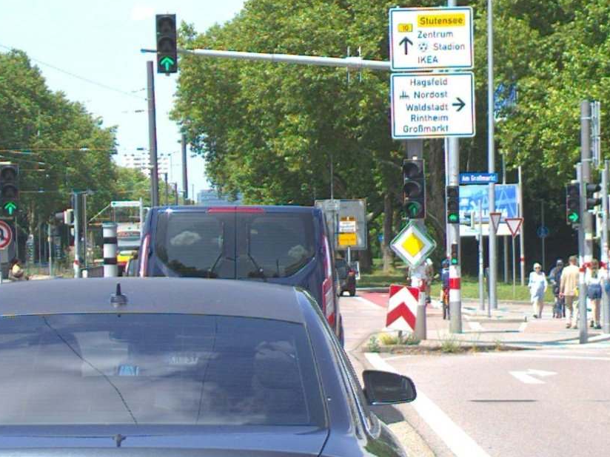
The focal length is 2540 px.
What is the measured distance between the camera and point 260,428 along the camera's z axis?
257 inches

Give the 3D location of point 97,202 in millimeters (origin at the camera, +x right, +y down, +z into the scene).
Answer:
(-6300, -801, 77068)

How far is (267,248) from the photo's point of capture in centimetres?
2229

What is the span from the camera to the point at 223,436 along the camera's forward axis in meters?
6.44

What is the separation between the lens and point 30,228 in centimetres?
5362

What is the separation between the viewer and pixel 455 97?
47.5 m

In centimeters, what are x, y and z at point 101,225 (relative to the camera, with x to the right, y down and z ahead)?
(-619, -9, 7701)

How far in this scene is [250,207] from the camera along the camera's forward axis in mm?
22373

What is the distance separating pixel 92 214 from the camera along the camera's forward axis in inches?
3032

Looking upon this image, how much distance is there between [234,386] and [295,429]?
1.46 feet

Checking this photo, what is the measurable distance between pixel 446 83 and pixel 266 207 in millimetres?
25465

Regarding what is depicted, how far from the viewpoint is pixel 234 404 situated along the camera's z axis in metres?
7.21

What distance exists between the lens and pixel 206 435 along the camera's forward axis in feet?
20.8

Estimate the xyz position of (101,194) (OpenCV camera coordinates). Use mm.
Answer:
(-6198, -1046, 77025)
